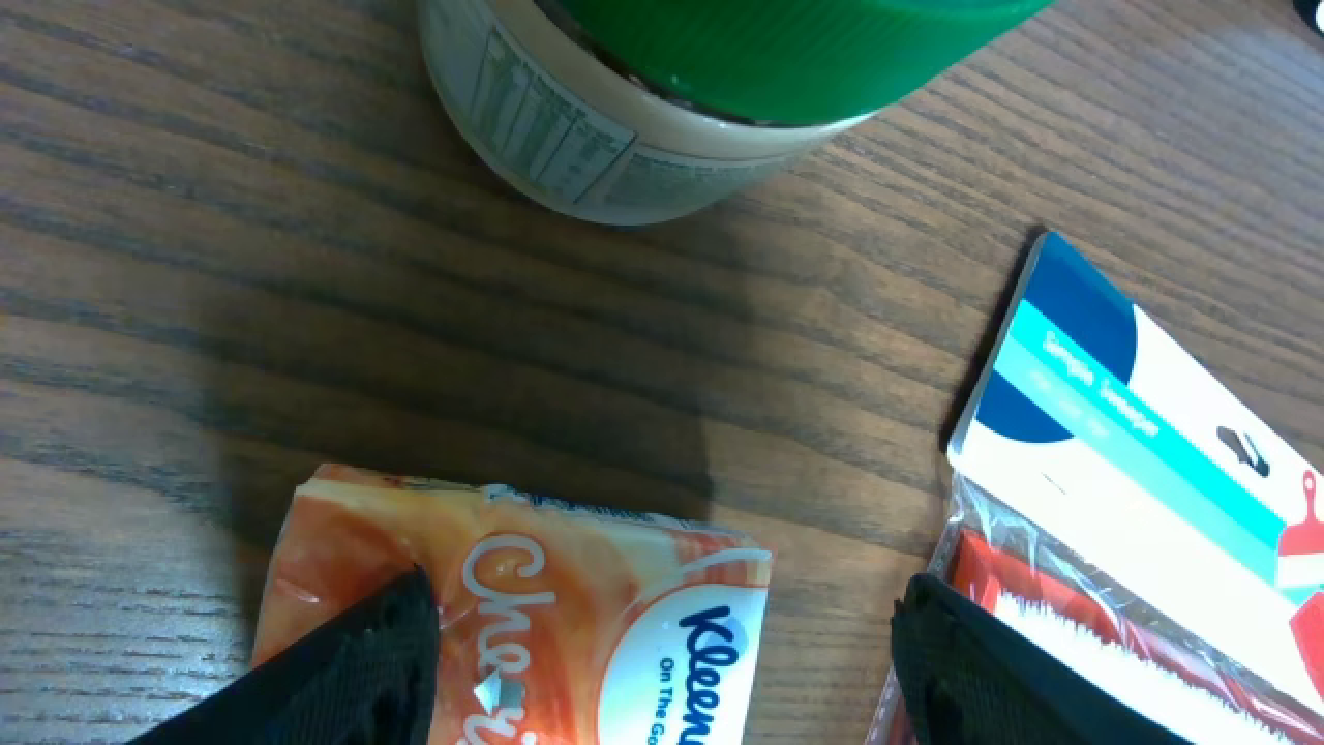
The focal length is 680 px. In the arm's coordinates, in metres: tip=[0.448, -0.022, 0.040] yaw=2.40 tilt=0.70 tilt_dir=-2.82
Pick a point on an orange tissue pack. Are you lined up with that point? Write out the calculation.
Orange tissue pack: pixel (590, 621)
Where the gripper would land if it went straight down: (646, 604)
Error right in the picture: about -0.009 m
Error up in the picture: about -0.002 m
Picture right, in the arm's axes = (cos(yaw), sin(yaw)) = (cos(2.40), sin(2.40)) = (-0.737, 0.675)
Picture up, in the arm's axes = (-sin(yaw), cos(yaw)) = (-0.675, -0.737)
Move = error right * picture right + error up * picture up = -0.009 * (-0.737, 0.675) + (-0.002) * (-0.675, -0.737) = (0.008, -0.005) m
Goal = tip + move = (0.448, -0.022) + (0.008, -0.005) = (0.456, -0.027) m
Distance to move = sqrt(0.008^2 + (-0.005)^2) = 0.009 m
Lined up (within 0.02 m)? 0.009 < 0.02, so yes
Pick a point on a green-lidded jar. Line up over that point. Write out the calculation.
Green-lidded jar: pixel (621, 104)
Where the gripper would land if it went straight down: (646, 604)
Error right in the picture: about -0.017 m
Error up in the picture: about 0.059 m
Picture right, in the arm's axes = (cos(yaw), sin(yaw)) = (cos(2.40), sin(2.40)) = (-0.737, 0.675)
Picture up, in the arm's axes = (-sin(yaw), cos(yaw)) = (-0.675, -0.737)
Move = error right * picture right + error up * picture up = -0.017 * (-0.737, 0.675) + 0.059 * (-0.675, -0.737) = (-0.027, -0.055) m
Goal = tip + move = (0.448, -0.022) + (-0.027, -0.055) = (0.421, -0.077) m
Distance to move = sqrt((-0.027)^2 + (-0.055)^2) = 0.061 m
Lined up before the move (within 0.02 m)? 0.061 >= 0.02, so no
